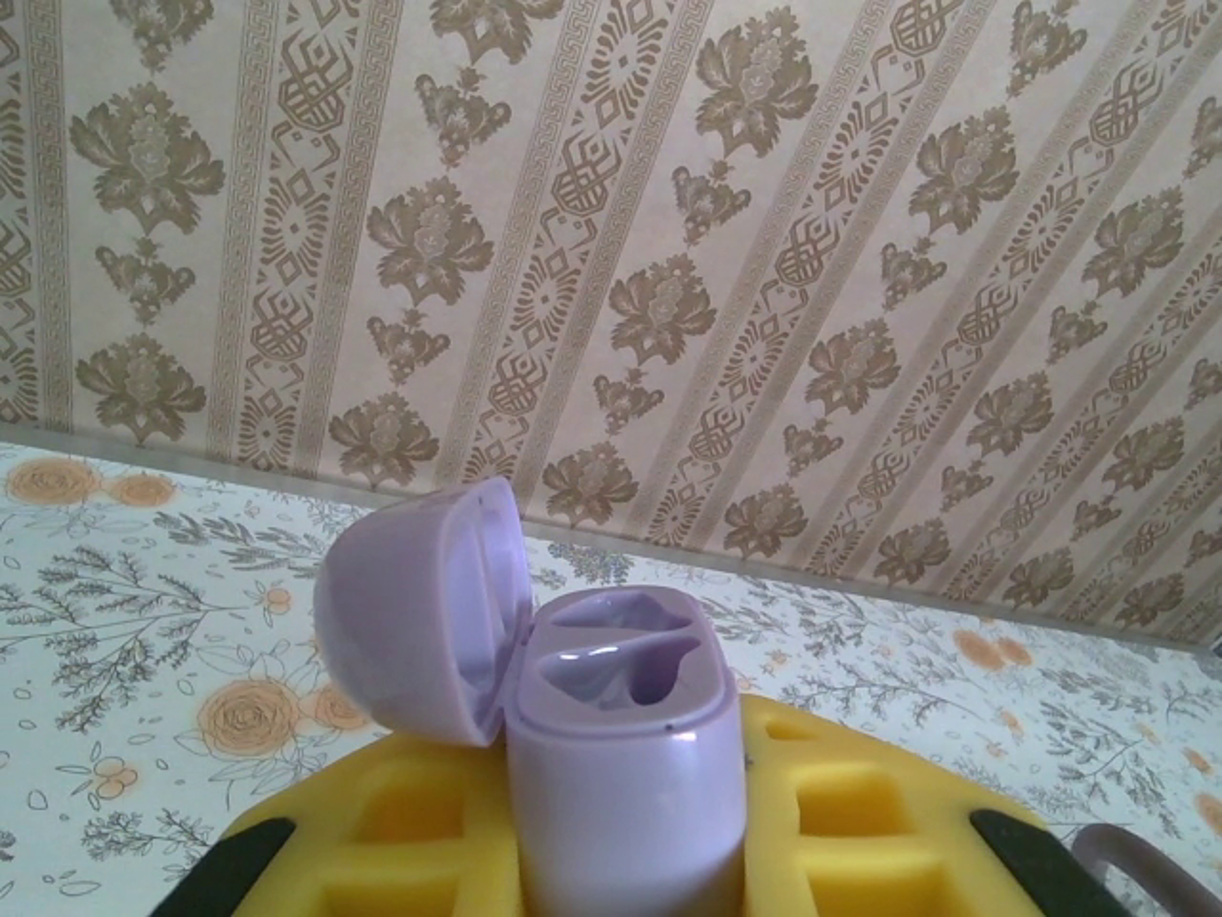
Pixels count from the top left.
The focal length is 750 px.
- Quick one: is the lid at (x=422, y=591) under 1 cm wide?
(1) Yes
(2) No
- (2) No
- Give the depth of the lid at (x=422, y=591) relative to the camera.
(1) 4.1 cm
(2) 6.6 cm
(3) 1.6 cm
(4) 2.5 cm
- (2) 6.6 cm
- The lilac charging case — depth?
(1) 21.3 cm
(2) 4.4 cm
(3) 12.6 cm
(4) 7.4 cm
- (4) 7.4 cm
